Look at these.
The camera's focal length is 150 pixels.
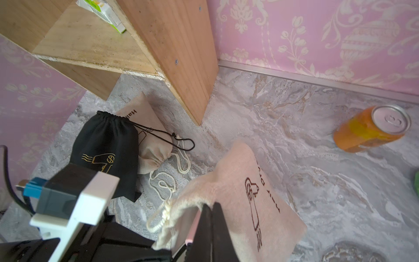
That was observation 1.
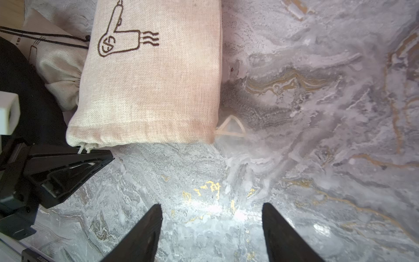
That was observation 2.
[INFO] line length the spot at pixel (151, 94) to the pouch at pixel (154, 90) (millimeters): 4
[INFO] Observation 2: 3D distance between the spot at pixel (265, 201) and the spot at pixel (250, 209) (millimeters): 20
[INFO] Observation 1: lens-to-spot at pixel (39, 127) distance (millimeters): 541
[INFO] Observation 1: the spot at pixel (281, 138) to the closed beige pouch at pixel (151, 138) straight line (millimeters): 342
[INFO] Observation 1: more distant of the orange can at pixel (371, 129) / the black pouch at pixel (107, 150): black pouch
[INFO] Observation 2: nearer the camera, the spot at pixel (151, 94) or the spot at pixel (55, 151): spot at pixel (151, 94)
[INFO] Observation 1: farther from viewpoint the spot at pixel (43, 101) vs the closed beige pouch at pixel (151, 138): spot at pixel (43, 101)
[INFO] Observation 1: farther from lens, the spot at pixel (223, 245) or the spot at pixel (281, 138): spot at pixel (281, 138)
